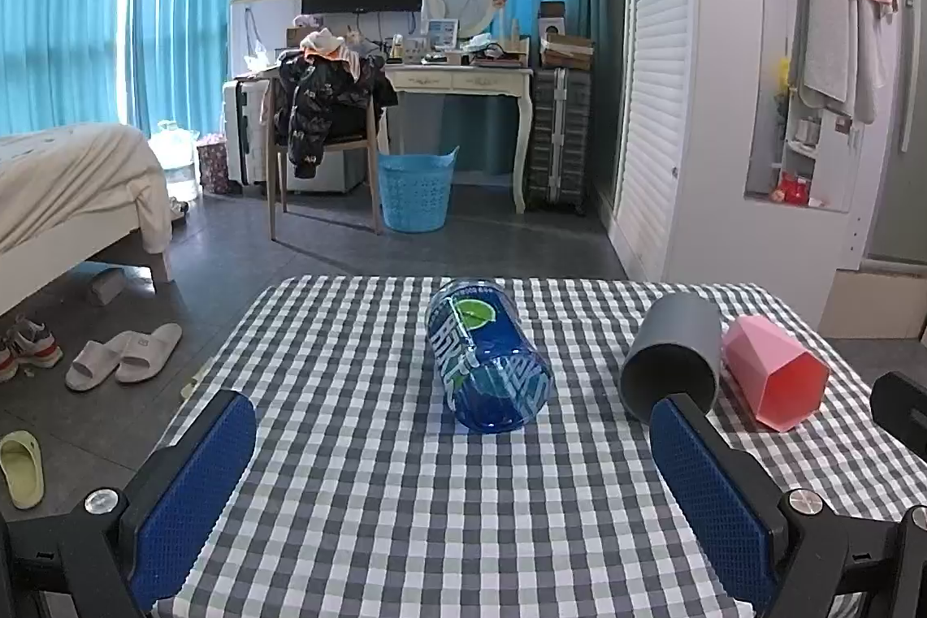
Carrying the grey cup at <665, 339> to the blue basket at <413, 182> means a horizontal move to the left in the frame.
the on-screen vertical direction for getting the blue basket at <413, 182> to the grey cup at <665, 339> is down
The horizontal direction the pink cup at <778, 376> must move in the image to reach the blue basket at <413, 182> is left.
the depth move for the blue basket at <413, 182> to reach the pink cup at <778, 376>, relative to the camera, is closer
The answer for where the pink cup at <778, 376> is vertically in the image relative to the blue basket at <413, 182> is down.
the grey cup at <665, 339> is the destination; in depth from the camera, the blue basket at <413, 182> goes closer
